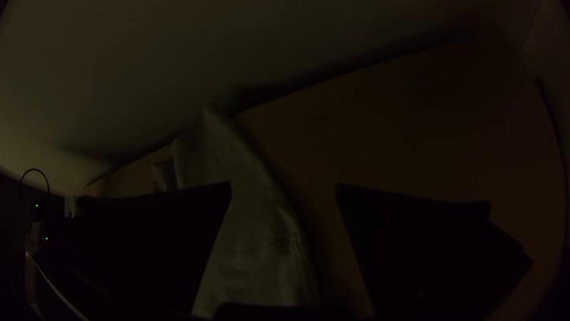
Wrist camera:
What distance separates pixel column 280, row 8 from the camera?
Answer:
About 15.1cm.
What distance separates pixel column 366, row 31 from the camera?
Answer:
About 18.6cm.
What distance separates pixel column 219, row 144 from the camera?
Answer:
About 22.9cm.
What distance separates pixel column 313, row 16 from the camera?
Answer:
About 16.4cm.
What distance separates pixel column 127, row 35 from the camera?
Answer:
About 12.8cm.
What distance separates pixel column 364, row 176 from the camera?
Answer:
About 16.1cm.
